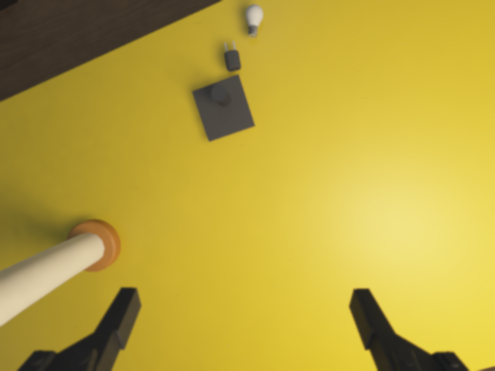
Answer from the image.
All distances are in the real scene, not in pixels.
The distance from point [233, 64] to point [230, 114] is 7.3 centimeters.
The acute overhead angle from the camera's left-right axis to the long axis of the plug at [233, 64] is 80°.
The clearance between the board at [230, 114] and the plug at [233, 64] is 0.8 centimeters.
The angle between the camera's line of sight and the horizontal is 82°.
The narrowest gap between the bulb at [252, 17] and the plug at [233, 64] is 2.2 centimeters.
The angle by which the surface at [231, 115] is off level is 0°.
